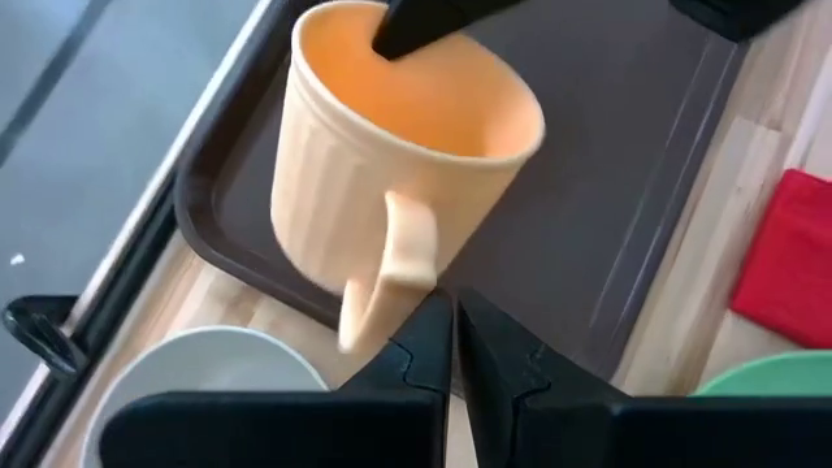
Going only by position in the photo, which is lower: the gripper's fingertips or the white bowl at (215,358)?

the white bowl at (215,358)

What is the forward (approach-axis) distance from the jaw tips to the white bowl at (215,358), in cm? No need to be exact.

~15 cm

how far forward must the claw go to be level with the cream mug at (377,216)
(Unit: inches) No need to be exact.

~1 in

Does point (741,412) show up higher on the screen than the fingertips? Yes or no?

no

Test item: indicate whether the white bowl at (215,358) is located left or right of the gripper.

left

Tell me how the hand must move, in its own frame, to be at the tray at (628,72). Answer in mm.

156 mm to the right, 66 mm up, 263 mm forward

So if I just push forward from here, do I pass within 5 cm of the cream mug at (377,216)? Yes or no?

yes

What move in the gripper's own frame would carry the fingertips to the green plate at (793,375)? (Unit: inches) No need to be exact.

9 in to the right, 5 in down, 5 in forward

